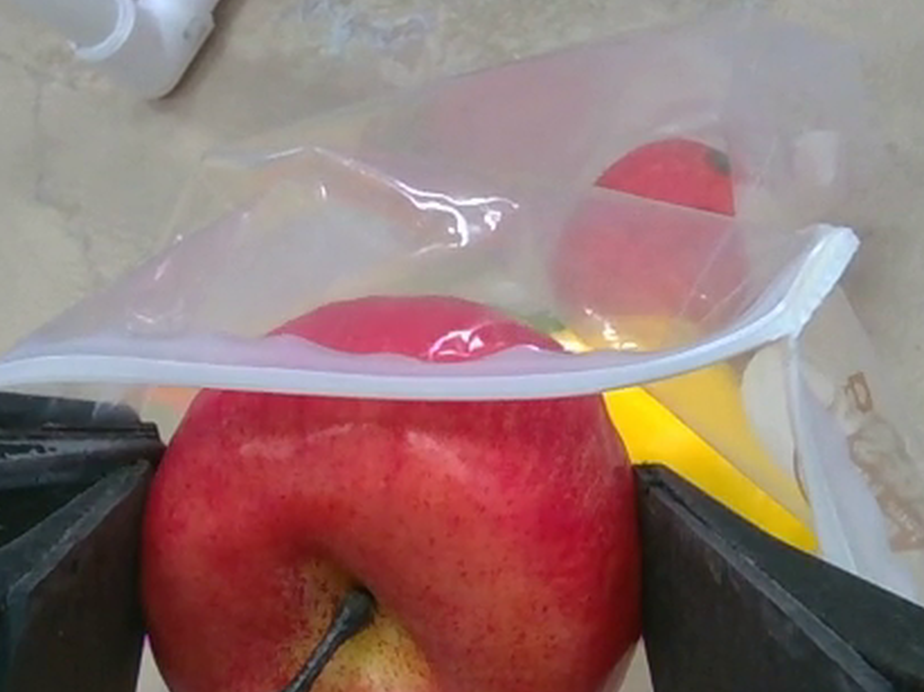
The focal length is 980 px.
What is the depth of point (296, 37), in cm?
43.3
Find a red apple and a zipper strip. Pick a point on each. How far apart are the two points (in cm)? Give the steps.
Red apple: at (393, 553), depth ≈ 11.6 cm
Zipper strip: at (449, 379), depth ≈ 11.2 cm
Difference in the image plane ≈ 2.2 cm
Depth difference = 11.6 - 11.2 = 0.4 cm
Distance = sqrt(difference in the image plane^2 + depth difference^2) = sqrt(2.2^2 + 0.4^2) = 2.2 cm
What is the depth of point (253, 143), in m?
0.426
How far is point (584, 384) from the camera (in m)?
0.114
